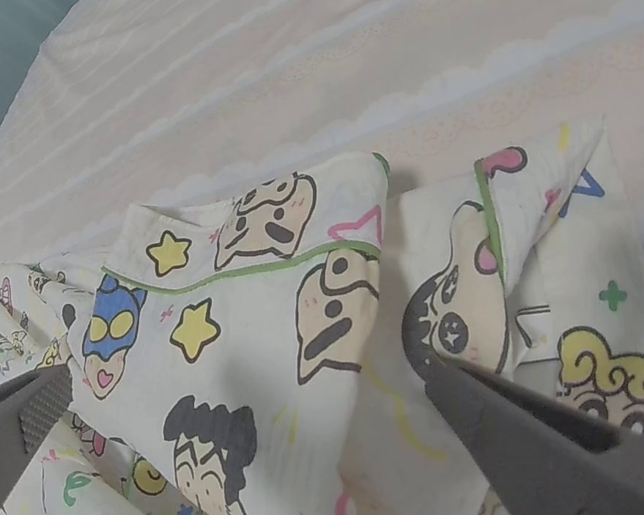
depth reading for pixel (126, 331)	15.9 cm
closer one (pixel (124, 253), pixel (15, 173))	pixel (124, 253)
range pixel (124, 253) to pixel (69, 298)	7.1 cm
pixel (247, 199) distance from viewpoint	15.3 cm
